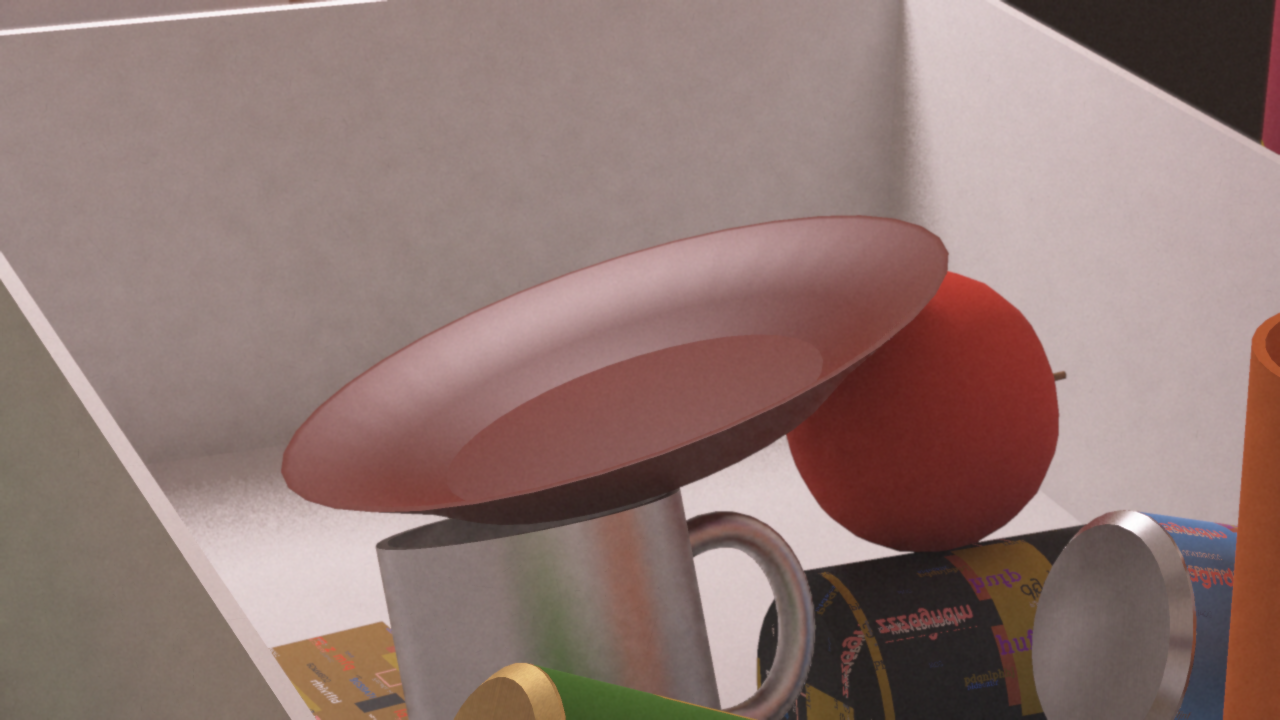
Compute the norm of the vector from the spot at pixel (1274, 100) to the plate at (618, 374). Roughly 266 mm
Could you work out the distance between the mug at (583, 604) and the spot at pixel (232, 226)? Roughly 400 mm
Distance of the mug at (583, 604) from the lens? Roughly 832 mm
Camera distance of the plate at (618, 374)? Roughly 959 mm
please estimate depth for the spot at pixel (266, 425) Roughly 1226 mm
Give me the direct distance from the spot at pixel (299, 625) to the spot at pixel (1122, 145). Roughly 320 mm
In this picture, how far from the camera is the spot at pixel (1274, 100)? Roughly 1090 mm
